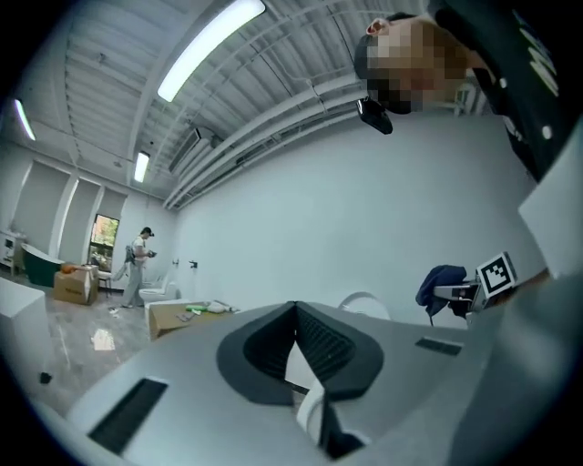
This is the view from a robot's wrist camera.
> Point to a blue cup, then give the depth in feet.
No blue cup visible
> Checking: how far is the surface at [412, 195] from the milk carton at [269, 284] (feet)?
No milk carton visible
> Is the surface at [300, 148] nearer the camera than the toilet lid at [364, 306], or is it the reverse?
toilet lid at [364, 306]
